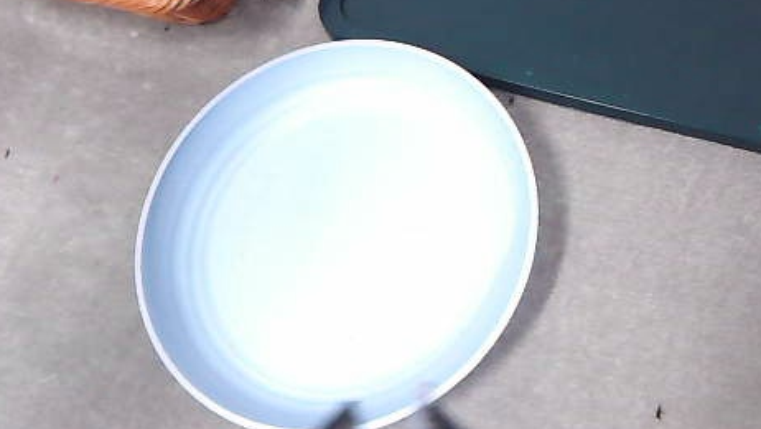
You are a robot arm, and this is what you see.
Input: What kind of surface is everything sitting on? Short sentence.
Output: It's all on a mottled grey surface.
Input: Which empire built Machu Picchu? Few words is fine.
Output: The Inca Empire
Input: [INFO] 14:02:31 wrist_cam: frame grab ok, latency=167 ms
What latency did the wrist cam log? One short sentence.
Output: The wrist cam logged a latency of 167 ms.
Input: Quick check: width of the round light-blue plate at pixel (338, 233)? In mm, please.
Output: 200
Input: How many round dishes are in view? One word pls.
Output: One
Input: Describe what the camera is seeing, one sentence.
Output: A round pale-blue dish with a bright white glare lies near the gripper tips, with part of a dark green flat object at the upper right and a bit of something orange-brown at the top left.
